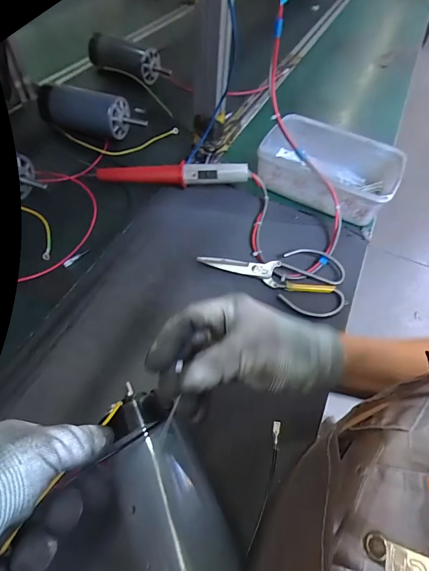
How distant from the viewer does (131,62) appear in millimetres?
800

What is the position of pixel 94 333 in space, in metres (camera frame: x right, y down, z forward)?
(-0.147, 0.059, 0.406)

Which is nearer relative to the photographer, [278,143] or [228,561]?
[228,561]

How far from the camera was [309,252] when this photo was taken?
0.49 m

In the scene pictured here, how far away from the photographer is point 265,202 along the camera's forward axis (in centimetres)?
55.0

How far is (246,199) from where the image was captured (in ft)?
1.84

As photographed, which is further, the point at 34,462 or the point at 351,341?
the point at 351,341

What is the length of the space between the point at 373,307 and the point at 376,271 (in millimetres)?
212

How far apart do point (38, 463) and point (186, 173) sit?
0.46 m

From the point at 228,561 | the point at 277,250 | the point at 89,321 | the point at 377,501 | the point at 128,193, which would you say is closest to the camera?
the point at 377,501

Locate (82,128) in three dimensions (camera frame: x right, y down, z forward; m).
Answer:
(-0.262, -0.313, 0.659)

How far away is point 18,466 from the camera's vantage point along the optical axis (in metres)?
0.17

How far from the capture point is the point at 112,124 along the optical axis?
2.069ft

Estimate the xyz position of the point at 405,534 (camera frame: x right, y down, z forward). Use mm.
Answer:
(87, 113, 151)

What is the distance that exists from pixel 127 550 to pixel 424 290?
1505 millimetres

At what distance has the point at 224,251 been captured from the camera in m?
0.52

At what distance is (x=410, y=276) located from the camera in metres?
1.45

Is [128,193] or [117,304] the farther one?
[128,193]

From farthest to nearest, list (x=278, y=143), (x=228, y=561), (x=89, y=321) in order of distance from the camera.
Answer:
1. (x=278, y=143)
2. (x=89, y=321)
3. (x=228, y=561)

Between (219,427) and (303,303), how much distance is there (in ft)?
0.65

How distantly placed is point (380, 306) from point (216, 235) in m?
1.02

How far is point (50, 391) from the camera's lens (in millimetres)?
367

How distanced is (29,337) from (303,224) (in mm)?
424
